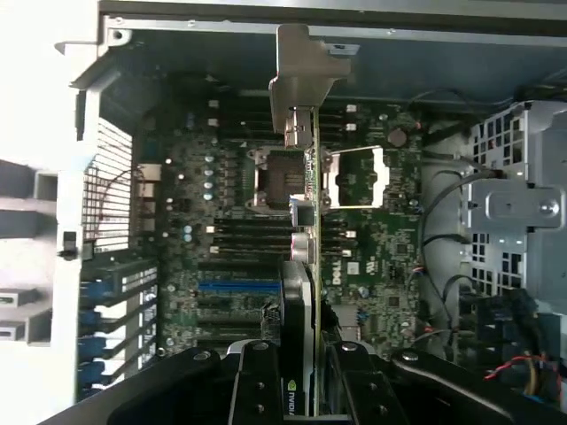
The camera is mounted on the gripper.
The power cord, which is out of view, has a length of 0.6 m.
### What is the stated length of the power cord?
The stated length of the power cord is 0.6 m.

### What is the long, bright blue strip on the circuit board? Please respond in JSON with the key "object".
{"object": "expansion slot"}

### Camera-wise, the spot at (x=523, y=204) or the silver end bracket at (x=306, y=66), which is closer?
silver end bracket

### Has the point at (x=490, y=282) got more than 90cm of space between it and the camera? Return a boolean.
False

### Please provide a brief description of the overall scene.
A robotic gripper holds an expansion card upright above the open chassis of a computer. A green circuit board with slots and a metal-framed socket lies inside the case, with cables and a perforated metal structure on the right. The area outside the case on the left is brightly lit.

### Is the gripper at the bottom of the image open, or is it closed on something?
Closed on a card.

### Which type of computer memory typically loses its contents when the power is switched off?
Random-access memory (RAM).

